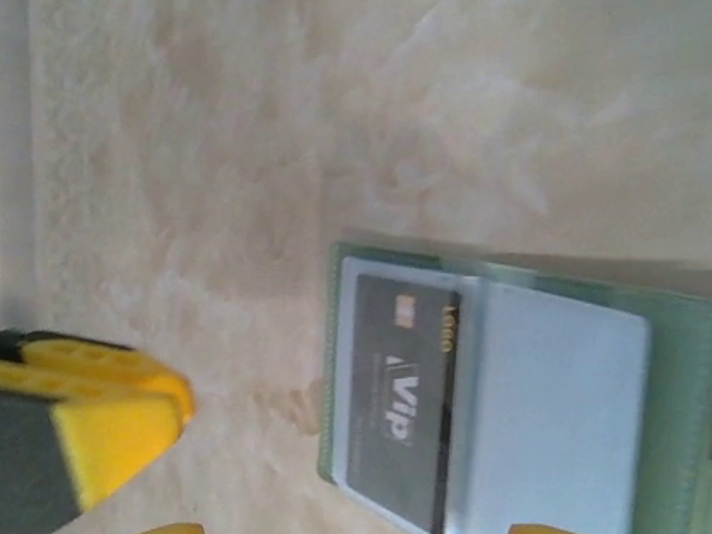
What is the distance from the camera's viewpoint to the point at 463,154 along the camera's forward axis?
23.4 centimetres

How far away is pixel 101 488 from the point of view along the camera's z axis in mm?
195

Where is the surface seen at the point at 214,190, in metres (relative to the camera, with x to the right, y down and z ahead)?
(-0.080, -0.043, 0.381)

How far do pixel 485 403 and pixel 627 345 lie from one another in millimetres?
52

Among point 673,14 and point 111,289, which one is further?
point 111,289

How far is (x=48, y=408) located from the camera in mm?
189

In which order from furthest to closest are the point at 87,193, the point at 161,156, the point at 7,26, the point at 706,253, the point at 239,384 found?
the point at 7,26 → the point at 87,193 → the point at 161,156 → the point at 239,384 → the point at 706,253

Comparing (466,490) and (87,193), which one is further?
(87,193)

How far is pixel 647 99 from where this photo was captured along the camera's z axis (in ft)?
0.597

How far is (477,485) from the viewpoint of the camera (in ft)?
0.691

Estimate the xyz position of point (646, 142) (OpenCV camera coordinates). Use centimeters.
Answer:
(7.8, -3.3, 18.2)

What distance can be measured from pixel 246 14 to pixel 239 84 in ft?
0.115

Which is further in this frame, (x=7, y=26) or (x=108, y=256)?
(x=7, y=26)

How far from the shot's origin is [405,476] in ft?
0.779

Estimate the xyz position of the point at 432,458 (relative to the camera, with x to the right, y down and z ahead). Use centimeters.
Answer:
(2.6, 6.5, 22.6)

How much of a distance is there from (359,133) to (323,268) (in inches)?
2.39

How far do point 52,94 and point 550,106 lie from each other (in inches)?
22.70

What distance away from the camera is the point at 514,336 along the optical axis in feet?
0.653

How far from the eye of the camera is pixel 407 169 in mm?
256

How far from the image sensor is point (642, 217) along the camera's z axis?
183 mm

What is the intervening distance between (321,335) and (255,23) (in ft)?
0.538

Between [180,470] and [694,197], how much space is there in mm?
352

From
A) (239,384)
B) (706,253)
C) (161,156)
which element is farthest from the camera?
(161,156)
